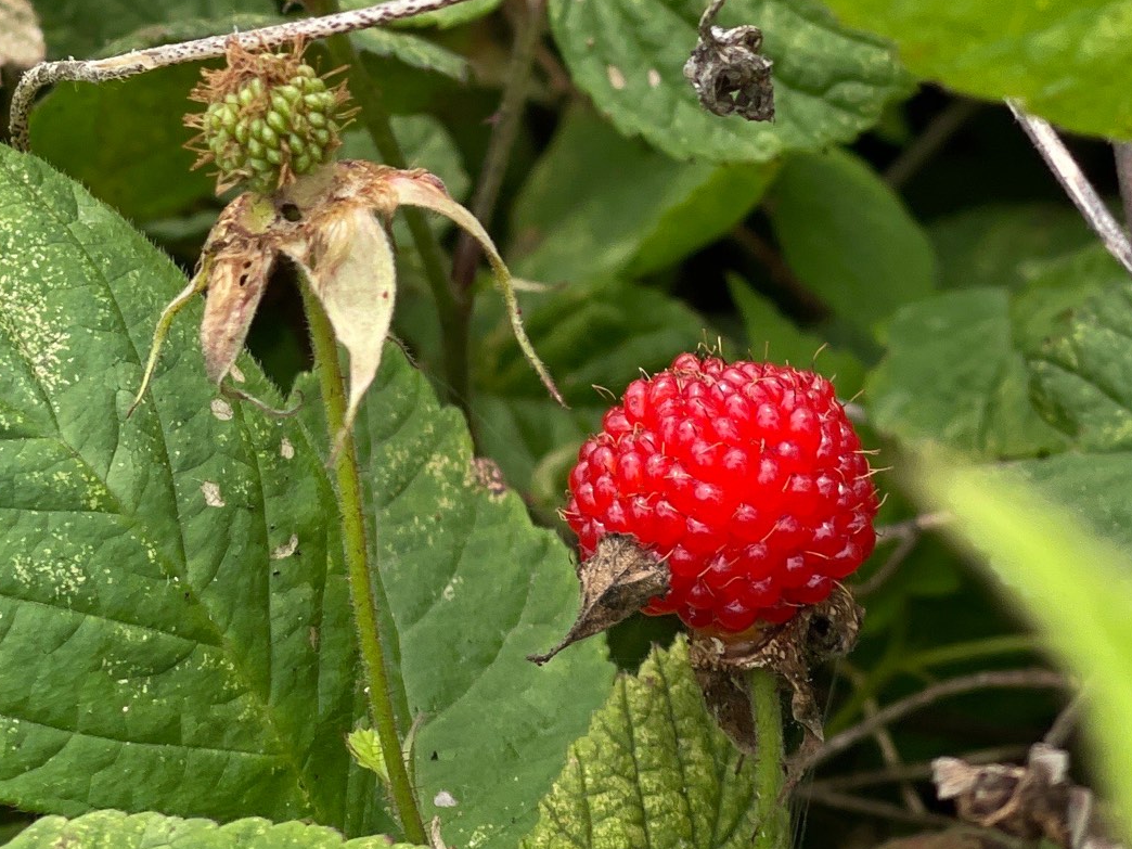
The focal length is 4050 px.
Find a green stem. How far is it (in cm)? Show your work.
Location: (362, 560)
Edge pixels: (303, 275), (410, 838)
Span in the image = √((410 - 303)² + (838 - 275)²) = 573 px
True span ≈ 3.7 cm
Depth = focal length · true span / span in the image = 4050 · 3.7 / 573 = 26.2 cm
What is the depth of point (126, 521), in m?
0.273
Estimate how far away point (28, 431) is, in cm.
27.2
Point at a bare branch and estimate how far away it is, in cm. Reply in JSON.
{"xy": [371, 15], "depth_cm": 27.6}
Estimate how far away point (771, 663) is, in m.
0.261
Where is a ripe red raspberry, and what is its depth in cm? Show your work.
Location: (729, 488)
Edge pixels: (587, 441), (869, 539)
Span in the image = √((869 - 587)² + (539 - 441)²) = 299 px
True span ≈ 1.9 cm
Depth = focal length · true span / span in the image = 4050 · 1.9 / 299 = 25.7 cm
